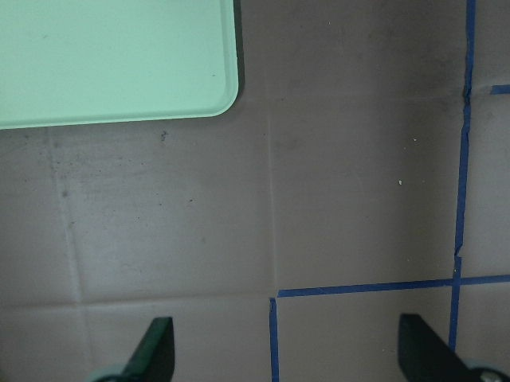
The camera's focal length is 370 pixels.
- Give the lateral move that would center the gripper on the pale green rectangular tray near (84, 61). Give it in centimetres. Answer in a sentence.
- With respect to the gripper tips, the lateral displacement of the pale green rectangular tray is 20.4 centimeters left.
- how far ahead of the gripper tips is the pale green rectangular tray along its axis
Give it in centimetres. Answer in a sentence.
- Looking down the gripper's axis, the fingertips are behind the pale green rectangular tray by 26.5 centimeters.
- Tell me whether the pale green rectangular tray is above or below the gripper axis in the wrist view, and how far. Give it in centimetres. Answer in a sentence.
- Viewed through the wrist-mounted camera, the pale green rectangular tray is displaced vertically from the gripper's boresight by 17.8 centimeters up.
